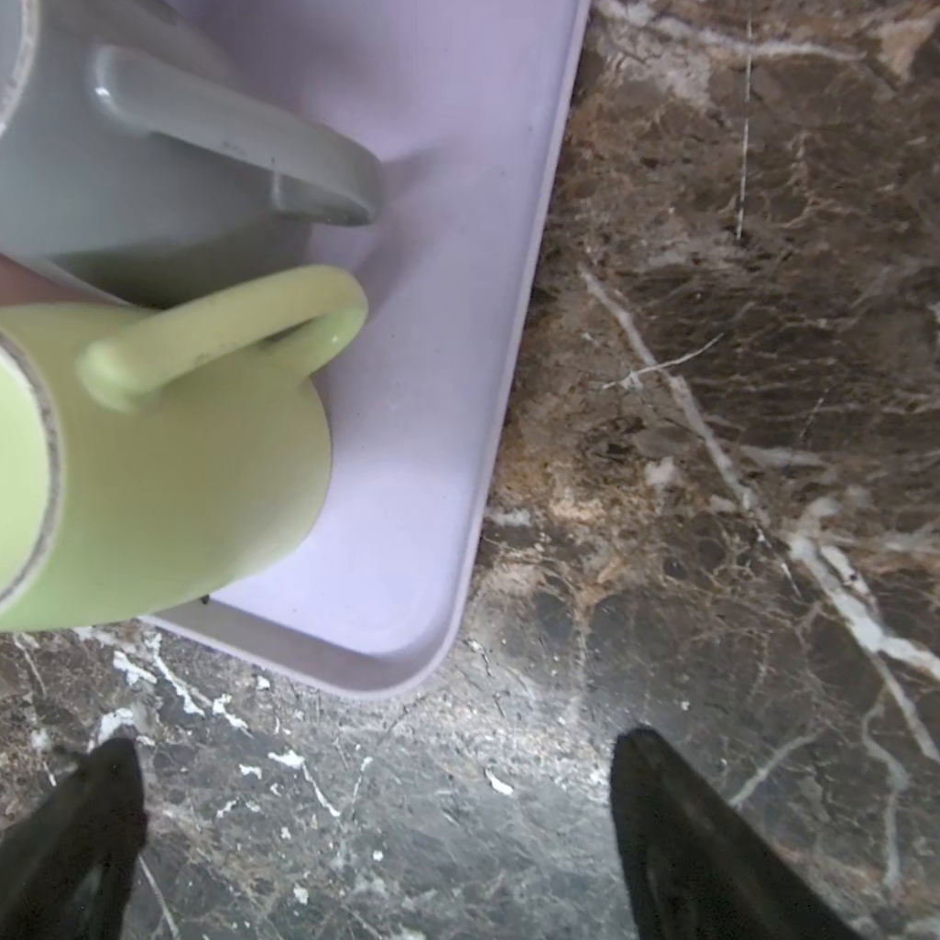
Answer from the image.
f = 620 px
If the camera rolled a full turn around its lens axis, which side of the image would the light green mug at (92, 456) be on, left or right? Return JSON.
Answer:
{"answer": "left"}
From the wrist camera's view, which side of the light green mug at (92, 456) faces away from the gripper: left or right? Return JSON.
Answer:
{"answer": "left"}
